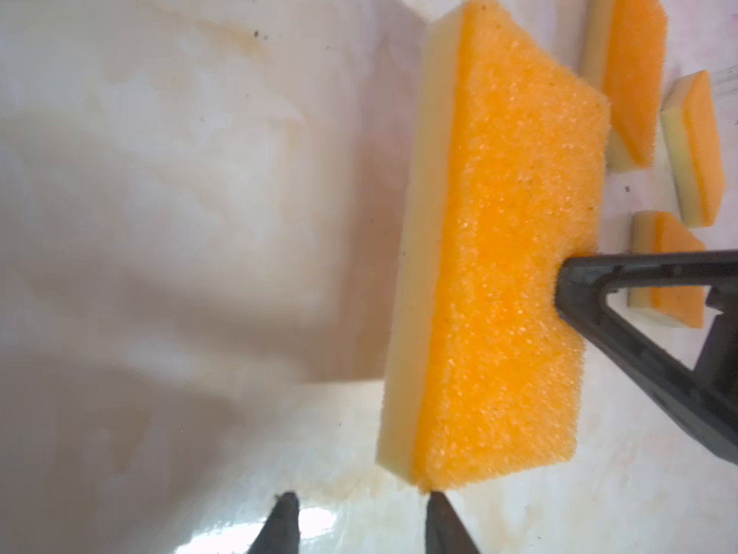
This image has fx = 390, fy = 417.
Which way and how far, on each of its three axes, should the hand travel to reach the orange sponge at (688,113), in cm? right by 28.0 cm, up by 6.8 cm, forward by 28.8 cm
